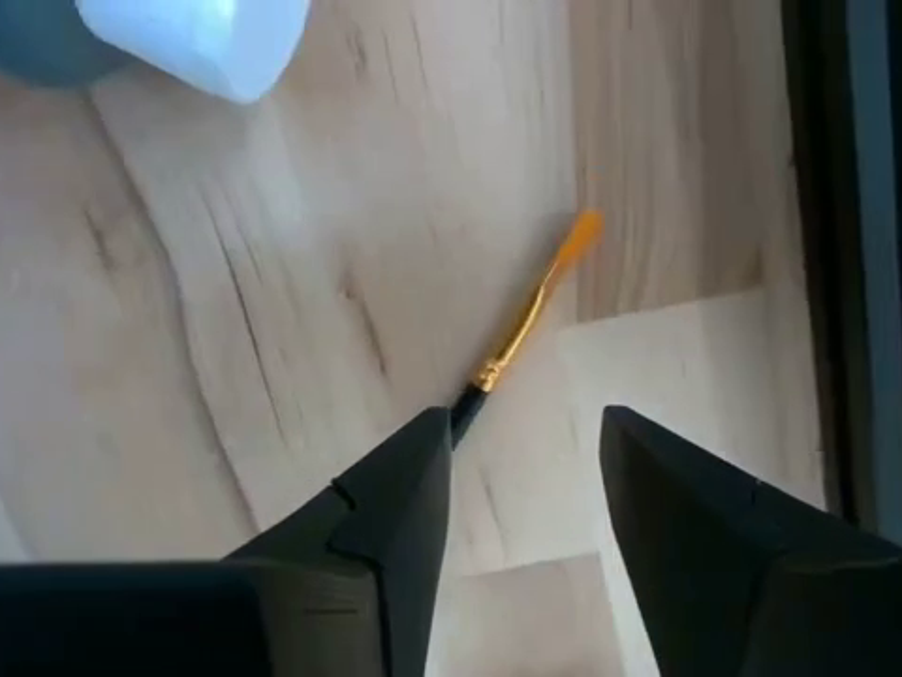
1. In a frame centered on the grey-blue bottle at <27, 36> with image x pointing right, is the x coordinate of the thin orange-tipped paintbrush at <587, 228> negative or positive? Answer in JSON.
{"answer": "positive"}
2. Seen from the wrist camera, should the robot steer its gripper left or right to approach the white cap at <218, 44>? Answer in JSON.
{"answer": "left"}
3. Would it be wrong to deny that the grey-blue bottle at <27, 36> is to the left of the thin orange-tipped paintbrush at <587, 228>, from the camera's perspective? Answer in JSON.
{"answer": "yes"}
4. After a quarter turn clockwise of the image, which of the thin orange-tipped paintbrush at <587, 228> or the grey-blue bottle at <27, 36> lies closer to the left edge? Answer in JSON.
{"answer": "the thin orange-tipped paintbrush"}
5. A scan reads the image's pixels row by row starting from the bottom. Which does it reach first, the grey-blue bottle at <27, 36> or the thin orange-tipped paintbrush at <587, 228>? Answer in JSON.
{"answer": "the thin orange-tipped paintbrush"}
